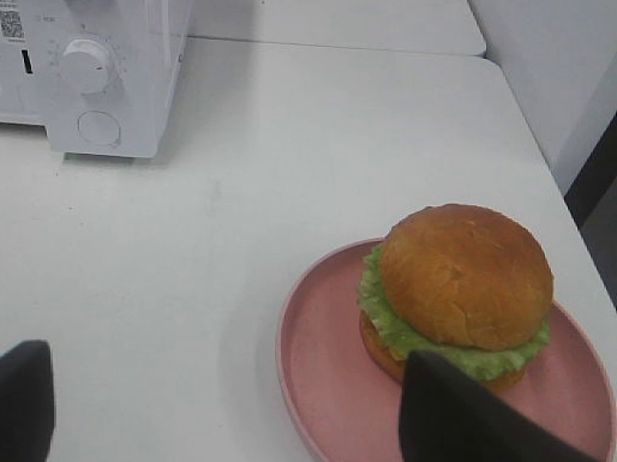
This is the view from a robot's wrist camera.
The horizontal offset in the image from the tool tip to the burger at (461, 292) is 12.9 cm to the right.
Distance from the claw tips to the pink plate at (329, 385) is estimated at 27.4 cm.
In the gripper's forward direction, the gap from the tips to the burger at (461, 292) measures 19.4 cm.
